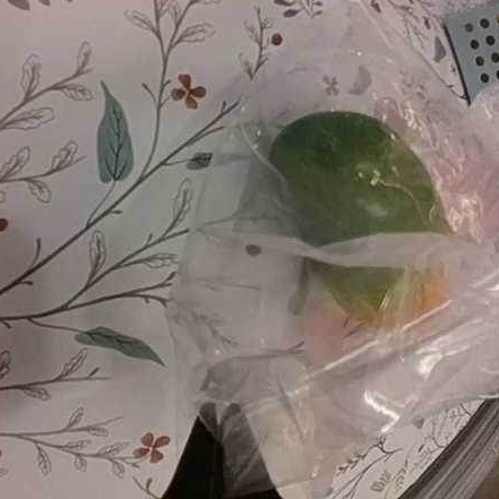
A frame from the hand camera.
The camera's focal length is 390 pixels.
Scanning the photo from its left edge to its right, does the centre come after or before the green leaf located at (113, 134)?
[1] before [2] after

2

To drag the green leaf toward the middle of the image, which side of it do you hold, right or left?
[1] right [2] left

1

